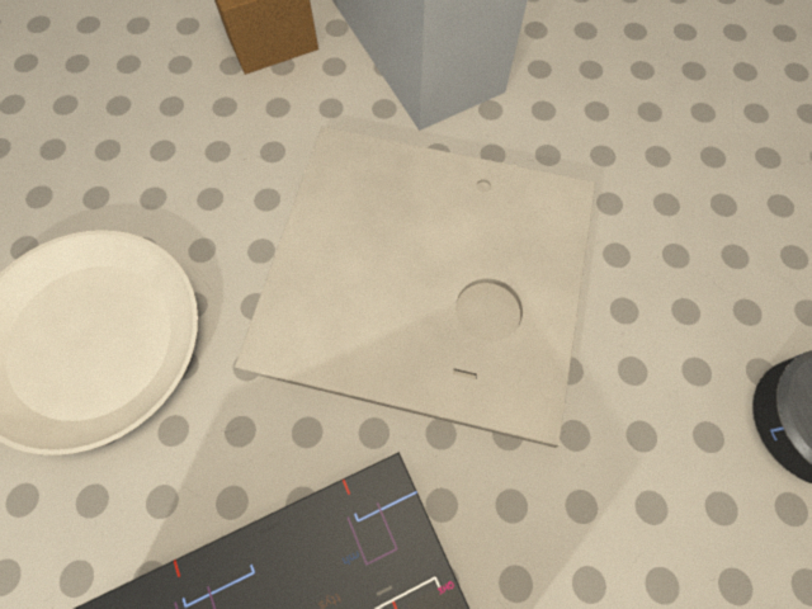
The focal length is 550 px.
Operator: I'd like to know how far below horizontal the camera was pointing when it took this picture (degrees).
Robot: 69
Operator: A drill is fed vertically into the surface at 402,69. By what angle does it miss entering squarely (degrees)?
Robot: 90
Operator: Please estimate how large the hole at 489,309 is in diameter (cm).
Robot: 4.7
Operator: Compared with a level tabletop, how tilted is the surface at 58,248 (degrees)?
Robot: 34
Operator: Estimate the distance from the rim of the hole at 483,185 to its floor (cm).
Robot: 0.4
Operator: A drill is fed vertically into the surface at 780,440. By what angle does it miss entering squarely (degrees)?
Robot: 90
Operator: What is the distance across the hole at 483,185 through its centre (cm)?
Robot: 1.1
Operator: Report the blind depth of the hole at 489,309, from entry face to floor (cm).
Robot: 0.8
